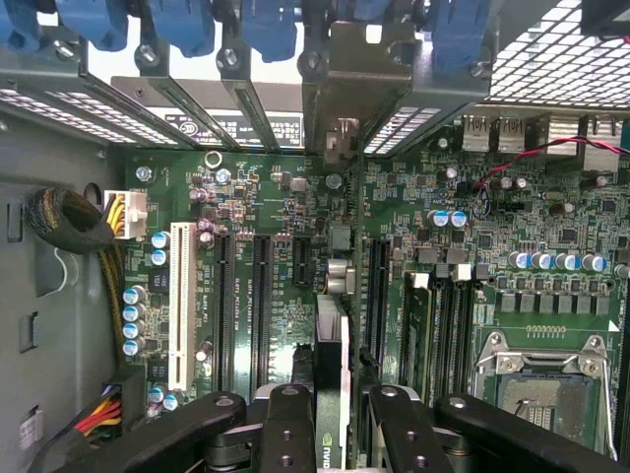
### Find the difference in distance from the camera, point (333, 212) versus point (55, 49).
(1) 25 centimetres
(2) 55 centimetres
(3) 11 centimetres
(3)

### Find the difference in distance from the camera, point (579, 180) versus point (317, 45).
(1) 20 centimetres
(2) 11 centimetres
(2)

### Depth estimate for point (497, 244), please.
(1) 35 centimetres
(2) 21 centimetres
(3) 60 centimetres
(2)

### Roughly how far is point (579, 180) from point (497, 244) in the actual scene?
(1) 9 centimetres
(2) 3 centimetres
(3) 2 centimetres
(4) 6 centimetres
(4)

